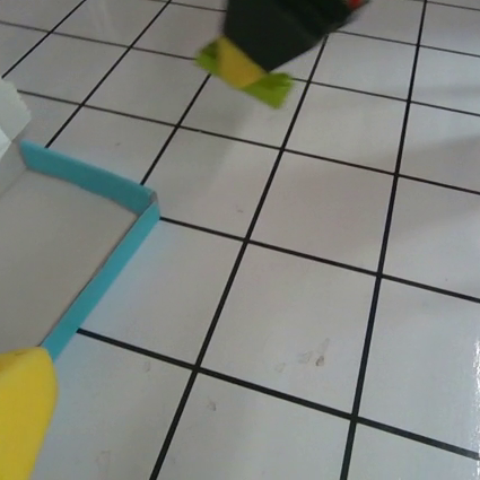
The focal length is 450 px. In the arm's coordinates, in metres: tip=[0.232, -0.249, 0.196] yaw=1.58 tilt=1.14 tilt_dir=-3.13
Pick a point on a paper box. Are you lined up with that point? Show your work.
Paper box: pixel (23, 230)
Where the gripper would land if lowered straight down: below the image
Gap right in the image: about -0.189 m
Gap up in the image: about 0.170 m
Image right, in the arm's axes = (cos(yaw), sin(yaw)) = (cos(1.58), sin(1.58)) = (-0.009, 1.000)
Image up, in the arm's axes = (-sin(yaw), cos(yaw)) = (-1.000, -0.009)
Move = gap right * image right + gap up * image up = -0.189 * (-0.009, 1.000) + 0.170 * (-1.000, -0.009) = (-0.168, -0.191) m
Goal = tip + move = (0.232, -0.249) + (-0.168, -0.191) = (0.064, -0.440) m
Distance to move = sqrt((-0.168)^2 + (-0.191)^2) = 0.254 m
Lined up (within 0.02 m)? 0.254 >= 0.02, so no
